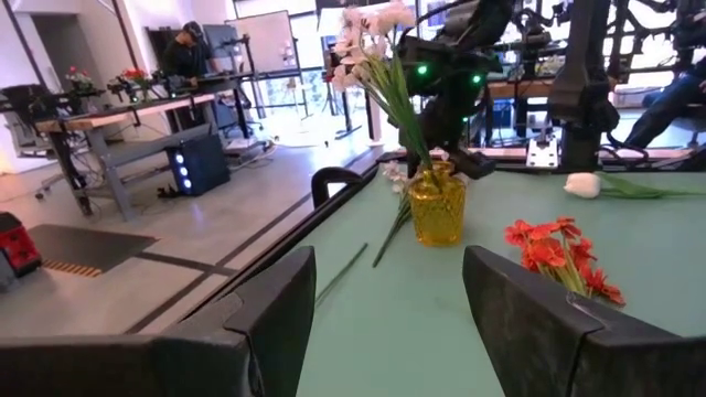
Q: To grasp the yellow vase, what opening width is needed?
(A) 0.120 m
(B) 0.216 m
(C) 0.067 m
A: C
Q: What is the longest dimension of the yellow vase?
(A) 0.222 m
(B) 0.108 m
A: B
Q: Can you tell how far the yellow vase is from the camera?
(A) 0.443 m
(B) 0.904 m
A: A
